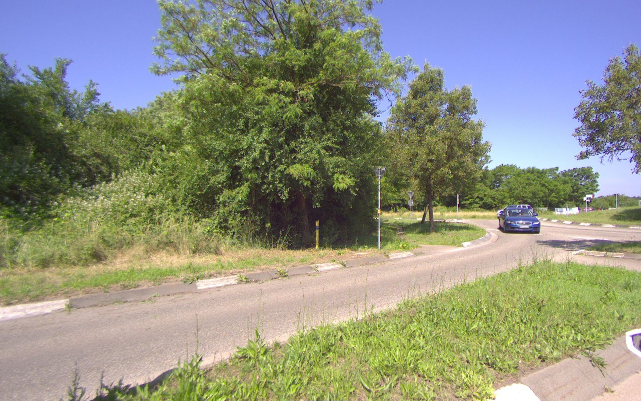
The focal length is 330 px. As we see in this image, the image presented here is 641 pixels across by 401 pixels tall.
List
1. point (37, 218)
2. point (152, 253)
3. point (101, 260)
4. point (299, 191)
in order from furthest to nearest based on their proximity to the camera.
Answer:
point (299, 191) → point (37, 218) → point (152, 253) → point (101, 260)

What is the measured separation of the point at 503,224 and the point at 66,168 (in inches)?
891

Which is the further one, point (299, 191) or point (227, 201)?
point (299, 191)

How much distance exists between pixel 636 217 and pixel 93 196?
103 ft

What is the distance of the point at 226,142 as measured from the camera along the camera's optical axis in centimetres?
1021

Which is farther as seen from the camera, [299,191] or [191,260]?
[299,191]

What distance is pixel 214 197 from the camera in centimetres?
1178

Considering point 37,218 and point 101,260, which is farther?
point 37,218

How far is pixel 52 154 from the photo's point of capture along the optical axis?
1386cm

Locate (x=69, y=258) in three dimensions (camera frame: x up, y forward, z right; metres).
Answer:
(-1.26, 7.83, -6.03)

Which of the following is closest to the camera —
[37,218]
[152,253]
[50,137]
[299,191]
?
[152,253]

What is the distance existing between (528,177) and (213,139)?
177ft

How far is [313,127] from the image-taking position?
10.9 m

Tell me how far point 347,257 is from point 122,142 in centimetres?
1412

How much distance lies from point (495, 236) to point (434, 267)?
1026 cm

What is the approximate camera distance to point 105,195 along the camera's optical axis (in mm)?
13172

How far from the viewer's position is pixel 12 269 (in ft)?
23.0

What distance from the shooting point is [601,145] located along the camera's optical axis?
10.4 meters

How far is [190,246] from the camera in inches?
371

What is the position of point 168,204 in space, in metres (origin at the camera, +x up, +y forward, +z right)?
(-0.05, 11.69, -5.49)

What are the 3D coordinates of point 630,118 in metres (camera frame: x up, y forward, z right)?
(2.19, 8.89, 8.31)

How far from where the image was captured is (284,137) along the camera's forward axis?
37.3 ft

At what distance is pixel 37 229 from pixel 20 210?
3754mm
